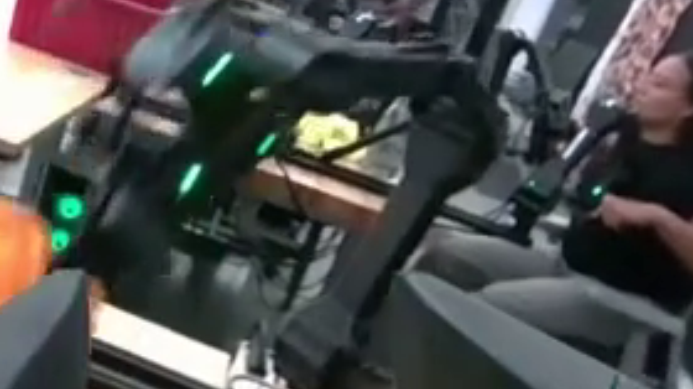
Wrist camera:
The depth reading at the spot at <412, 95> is 0.68 m.
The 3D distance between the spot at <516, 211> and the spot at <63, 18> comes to 1.31 m.
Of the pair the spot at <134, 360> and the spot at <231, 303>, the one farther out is the spot at <231, 303>.
